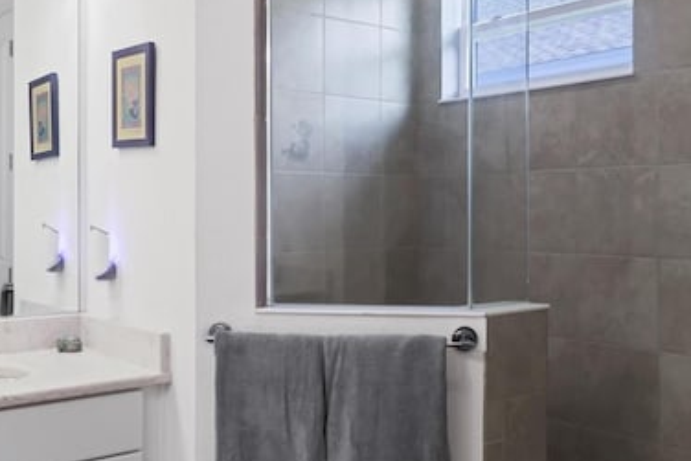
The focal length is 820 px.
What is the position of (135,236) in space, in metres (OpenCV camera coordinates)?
(-0.61, 0.02, 2.35)

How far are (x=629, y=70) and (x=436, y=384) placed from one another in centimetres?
129

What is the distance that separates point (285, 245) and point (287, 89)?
42cm

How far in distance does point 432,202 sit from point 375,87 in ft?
1.14

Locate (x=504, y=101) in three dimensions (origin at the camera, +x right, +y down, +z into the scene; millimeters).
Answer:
(422, -343, 2187)

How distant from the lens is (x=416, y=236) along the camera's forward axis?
7.06 ft

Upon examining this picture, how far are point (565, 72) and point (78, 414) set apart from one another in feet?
6.13

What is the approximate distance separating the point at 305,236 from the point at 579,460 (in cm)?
131

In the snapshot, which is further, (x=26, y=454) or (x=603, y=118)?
(x=603, y=118)

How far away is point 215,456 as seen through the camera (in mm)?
2061

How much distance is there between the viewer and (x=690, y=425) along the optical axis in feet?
8.18

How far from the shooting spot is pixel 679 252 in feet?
8.19

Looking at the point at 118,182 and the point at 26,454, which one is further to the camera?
the point at 118,182

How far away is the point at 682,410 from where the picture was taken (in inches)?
98.8

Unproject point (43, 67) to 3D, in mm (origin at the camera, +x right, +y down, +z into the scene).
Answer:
(-968, -523, 2564)

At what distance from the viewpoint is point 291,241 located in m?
2.19

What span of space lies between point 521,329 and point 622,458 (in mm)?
860

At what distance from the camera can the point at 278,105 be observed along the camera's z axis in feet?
7.16

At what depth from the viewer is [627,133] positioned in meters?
2.60

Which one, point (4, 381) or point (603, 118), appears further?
point (603, 118)

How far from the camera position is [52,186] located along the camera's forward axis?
2575mm
